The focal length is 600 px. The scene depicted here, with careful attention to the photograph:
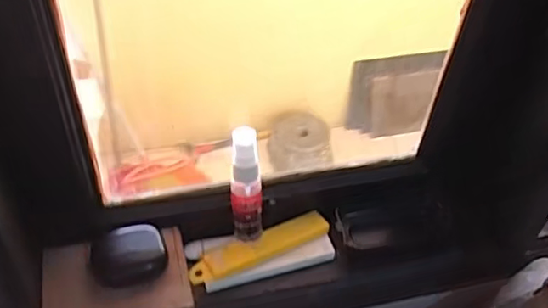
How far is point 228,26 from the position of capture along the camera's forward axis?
6.901ft

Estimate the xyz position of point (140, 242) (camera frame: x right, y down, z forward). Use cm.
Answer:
(-10.4, 6.9, 46.6)

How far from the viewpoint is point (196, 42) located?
2103mm

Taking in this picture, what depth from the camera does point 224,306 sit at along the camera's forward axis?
0.494 m

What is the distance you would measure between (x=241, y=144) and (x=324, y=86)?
176.7cm

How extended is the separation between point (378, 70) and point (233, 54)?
52.0 cm

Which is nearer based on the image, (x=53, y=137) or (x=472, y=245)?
(x=53, y=137)

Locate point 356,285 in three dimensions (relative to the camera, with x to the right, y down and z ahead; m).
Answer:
(0.073, 0.117, 0.524)

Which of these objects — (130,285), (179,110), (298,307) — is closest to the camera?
(130,285)

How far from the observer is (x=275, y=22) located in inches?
82.91

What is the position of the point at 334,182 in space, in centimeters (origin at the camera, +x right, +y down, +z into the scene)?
(5.3, 2.5, 52.4)

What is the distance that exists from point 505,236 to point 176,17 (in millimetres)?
1694

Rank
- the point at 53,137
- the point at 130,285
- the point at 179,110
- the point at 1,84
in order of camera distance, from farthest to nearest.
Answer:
the point at 179,110 > the point at 130,285 > the point at 53,137 > the point at 1,84

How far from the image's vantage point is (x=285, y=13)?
2087mm

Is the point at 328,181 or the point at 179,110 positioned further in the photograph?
the point at 179,110

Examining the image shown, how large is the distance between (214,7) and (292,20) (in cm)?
27.3

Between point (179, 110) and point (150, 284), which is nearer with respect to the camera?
point (150, 284)

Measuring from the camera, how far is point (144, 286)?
0.463 meters

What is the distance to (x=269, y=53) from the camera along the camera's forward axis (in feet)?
7.064

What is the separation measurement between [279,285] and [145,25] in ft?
5.447

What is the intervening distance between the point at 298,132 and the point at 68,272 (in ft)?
5.912

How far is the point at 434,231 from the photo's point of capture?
53.8cm

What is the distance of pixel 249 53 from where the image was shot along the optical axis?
2150mm
